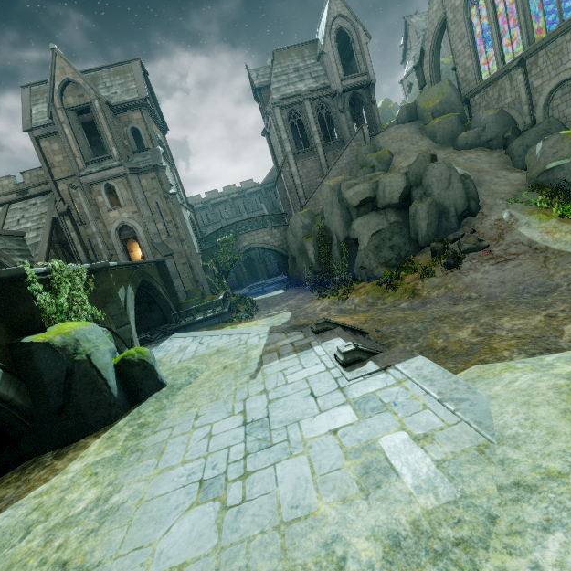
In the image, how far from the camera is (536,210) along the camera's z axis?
1532 cm

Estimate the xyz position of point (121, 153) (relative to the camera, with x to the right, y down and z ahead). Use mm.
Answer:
(-12831, -10343, 23060)

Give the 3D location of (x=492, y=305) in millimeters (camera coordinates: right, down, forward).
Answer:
(7378, 711, 10329)

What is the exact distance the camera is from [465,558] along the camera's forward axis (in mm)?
2853

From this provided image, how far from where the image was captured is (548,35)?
1824 cm

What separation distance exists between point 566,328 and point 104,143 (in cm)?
2952

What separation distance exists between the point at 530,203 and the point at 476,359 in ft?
46.2

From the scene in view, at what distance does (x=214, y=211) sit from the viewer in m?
48.7

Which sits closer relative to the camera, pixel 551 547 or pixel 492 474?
pixel 551 547

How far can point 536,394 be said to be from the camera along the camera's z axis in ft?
14.2

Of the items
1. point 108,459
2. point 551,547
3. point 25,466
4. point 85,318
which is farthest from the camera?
point 85,318

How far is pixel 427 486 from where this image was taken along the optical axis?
3.68 metres

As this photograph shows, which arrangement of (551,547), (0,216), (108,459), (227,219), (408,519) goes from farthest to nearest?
(227,219) > (0,216) > (108,459) > (408,519) > (551,547)

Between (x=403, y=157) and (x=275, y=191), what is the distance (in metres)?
28.0

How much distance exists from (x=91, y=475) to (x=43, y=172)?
2954 centimetres

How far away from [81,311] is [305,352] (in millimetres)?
8631

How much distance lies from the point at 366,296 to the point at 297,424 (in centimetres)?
1322

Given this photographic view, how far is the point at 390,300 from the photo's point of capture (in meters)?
16.3

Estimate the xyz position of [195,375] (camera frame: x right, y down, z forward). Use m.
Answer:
(-3.05, 3.05, 9.91)

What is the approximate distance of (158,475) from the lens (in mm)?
5539

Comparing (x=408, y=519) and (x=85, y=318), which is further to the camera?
(x=85, y=318)

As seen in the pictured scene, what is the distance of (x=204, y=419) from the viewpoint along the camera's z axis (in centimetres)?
700

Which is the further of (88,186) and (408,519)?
(88,186)
